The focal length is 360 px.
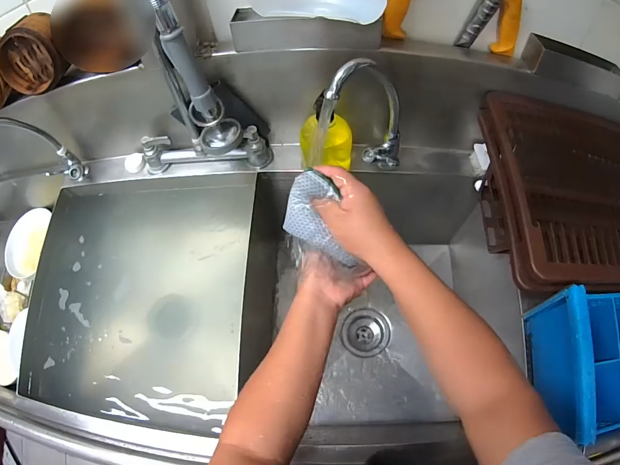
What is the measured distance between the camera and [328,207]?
361mm

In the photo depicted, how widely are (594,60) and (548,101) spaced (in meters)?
0.132

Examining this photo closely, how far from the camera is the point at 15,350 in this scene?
0.600 m

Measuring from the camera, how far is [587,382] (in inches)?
11.66

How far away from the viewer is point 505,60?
47.0cm

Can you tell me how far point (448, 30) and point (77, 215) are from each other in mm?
771

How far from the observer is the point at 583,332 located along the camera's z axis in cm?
31.8

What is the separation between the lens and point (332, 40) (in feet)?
1.461

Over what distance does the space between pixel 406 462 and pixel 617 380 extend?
1.146 feet

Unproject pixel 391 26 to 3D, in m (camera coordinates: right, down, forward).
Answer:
(0.115, -0.293, 0.440)

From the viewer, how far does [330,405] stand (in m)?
0.714

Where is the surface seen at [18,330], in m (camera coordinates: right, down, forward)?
(-0.686, 0.213, 0.615)

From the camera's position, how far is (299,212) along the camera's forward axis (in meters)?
0.374

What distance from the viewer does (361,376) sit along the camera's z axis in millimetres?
741

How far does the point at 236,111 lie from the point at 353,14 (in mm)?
246

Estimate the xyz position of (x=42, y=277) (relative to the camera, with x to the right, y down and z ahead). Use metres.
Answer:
(-0.534, 0.078, 0.572)

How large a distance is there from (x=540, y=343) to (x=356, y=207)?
0.351 metres
